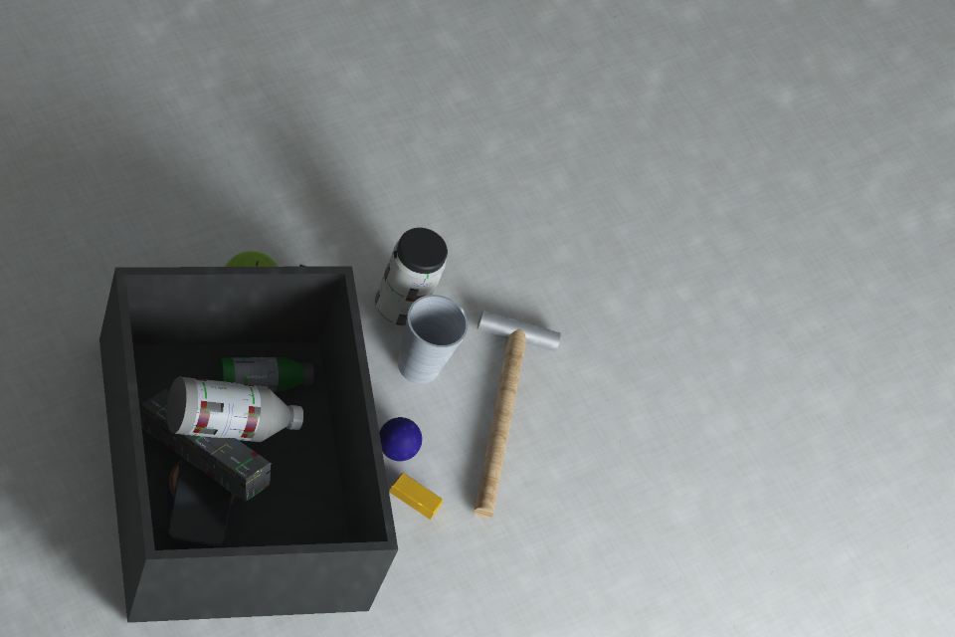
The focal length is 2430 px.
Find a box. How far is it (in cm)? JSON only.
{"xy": [210, 452], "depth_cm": 296.4}
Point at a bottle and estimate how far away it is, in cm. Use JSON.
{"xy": [266, 372], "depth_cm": 310.5}
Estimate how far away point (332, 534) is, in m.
3.056
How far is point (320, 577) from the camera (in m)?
2.908
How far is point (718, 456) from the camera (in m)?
3.267
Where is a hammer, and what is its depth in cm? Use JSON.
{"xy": [505, 397], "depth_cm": 320.3}
